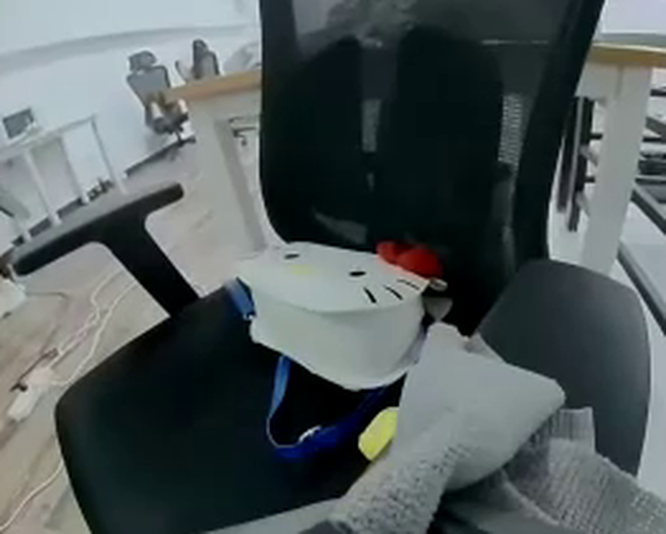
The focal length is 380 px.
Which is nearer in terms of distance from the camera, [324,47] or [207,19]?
[324,47]

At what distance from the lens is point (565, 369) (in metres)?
0.137

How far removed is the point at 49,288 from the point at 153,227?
28.07 inches

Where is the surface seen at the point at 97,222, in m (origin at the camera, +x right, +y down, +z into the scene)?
(-0.304, -0.061, 0.474)

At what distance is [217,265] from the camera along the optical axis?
1.737m

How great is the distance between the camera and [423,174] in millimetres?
410

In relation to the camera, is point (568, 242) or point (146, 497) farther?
point (568, 242)

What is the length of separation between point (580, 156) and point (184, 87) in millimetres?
1214

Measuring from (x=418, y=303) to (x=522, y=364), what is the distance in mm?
246

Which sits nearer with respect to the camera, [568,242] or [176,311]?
[176,311]

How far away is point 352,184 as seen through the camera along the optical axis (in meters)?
0.494

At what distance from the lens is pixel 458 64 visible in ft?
1.132

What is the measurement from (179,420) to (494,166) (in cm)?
42.3

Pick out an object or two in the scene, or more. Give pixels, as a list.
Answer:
- grey cloth (458, 433)

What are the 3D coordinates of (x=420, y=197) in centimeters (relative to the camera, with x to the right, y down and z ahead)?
(9.6, -7.9, 42.0)

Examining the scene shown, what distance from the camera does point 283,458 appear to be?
332 millimetres

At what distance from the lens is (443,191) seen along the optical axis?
396mm

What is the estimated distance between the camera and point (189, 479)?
0.333 metres
